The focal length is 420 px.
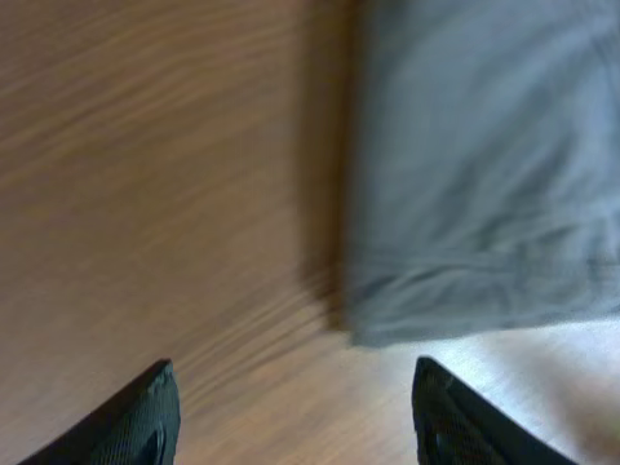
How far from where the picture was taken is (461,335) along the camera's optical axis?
0.28 metres

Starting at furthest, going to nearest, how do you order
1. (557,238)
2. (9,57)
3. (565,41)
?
(557,238) → (565,41) → (9,57)

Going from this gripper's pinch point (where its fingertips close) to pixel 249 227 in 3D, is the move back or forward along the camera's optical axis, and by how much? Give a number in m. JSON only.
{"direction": "forward", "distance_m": 0.155}

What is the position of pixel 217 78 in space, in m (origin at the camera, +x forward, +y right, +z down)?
(0.238, -0.053, -0.089)

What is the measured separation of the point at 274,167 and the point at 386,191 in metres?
0.07

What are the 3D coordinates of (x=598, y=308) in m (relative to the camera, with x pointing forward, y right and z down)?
(0.298, 0.203, 0.053)

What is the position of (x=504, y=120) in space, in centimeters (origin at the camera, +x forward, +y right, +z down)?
(25.3, 11.6, -6.7)

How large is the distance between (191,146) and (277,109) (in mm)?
55

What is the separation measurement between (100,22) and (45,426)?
22.1 centimetres

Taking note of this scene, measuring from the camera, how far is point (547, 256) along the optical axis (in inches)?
10.89

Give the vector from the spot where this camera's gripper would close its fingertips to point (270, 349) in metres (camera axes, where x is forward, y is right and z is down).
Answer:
(0.165, -0.021, 0.039)

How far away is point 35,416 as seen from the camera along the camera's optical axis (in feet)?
0.73

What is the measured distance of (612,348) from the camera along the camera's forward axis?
1.160 ft

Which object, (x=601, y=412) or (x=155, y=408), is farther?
(x=601, y=412)

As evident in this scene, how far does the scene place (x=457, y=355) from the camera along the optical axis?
0.30 metres

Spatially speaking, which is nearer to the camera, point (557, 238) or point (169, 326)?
point (169, 326)

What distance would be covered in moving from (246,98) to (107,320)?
14.9 cm

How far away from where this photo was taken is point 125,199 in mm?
228

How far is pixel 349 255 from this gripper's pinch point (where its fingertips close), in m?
0.16

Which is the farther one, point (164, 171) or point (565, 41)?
point (565, 41)

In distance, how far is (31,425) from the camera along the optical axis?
22.1 centimetres

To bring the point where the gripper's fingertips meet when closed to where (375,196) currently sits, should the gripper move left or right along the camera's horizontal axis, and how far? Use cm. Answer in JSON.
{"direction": "right", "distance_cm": 4.1}

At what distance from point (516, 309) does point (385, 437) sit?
0.12 m

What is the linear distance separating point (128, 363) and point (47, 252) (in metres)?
0.08

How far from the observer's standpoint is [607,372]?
35.4cm

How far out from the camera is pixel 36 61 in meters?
0.21

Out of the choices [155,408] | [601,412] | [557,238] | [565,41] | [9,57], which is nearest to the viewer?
[155,408]
